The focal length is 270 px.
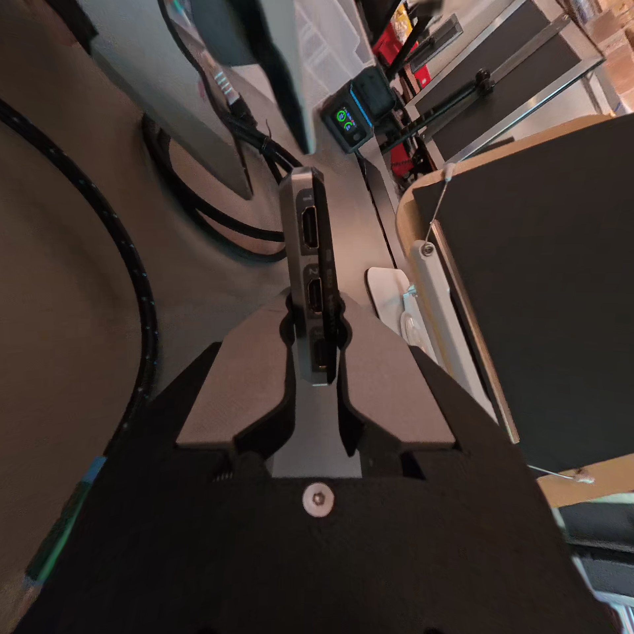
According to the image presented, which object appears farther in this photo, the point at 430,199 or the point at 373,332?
the point at 430,199

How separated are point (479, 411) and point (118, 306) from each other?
0.499 ft

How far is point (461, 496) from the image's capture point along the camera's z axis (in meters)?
0.054

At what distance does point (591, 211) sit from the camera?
0.804 ft

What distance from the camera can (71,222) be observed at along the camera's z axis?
123 millimetres

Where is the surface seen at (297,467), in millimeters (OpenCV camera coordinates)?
(-13, 100, 178)

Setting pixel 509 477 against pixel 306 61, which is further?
pixel 306 61

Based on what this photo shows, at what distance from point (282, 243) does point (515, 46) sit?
0.757 metres

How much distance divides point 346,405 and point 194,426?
0.129ft

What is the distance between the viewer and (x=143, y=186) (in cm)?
15.4

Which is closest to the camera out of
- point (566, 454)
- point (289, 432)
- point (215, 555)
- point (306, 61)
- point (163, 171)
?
point (215, 555)

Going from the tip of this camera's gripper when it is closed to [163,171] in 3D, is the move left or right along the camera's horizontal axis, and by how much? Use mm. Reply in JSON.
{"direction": "left", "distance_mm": 93}

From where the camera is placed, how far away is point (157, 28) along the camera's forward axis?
0.081 meters

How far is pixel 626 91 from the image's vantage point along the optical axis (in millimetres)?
3425

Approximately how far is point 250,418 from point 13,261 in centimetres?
11.8

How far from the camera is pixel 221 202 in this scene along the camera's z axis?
0.196 m

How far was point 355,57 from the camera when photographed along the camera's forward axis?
0.262 metres

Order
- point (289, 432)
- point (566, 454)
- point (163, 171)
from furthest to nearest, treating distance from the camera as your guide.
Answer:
1. point (566, 454)
2. point (163, 171)
3. point (289, 432)

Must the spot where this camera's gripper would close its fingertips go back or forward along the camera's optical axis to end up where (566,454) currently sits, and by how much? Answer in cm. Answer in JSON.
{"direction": "forward", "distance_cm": 8.3}

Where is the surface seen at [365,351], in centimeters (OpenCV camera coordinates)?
(1.7, 1.2, 9.2)

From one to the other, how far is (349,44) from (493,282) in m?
0.260

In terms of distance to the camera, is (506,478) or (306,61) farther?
(306,61)

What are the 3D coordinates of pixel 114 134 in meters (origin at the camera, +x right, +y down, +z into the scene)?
(-0.114, -0.103, 0.150)

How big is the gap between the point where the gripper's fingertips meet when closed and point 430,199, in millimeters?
181

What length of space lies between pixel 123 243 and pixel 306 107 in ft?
0.342

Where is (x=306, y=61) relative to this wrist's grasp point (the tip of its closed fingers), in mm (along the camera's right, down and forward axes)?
(-10, -237, 107)

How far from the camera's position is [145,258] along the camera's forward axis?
143mm
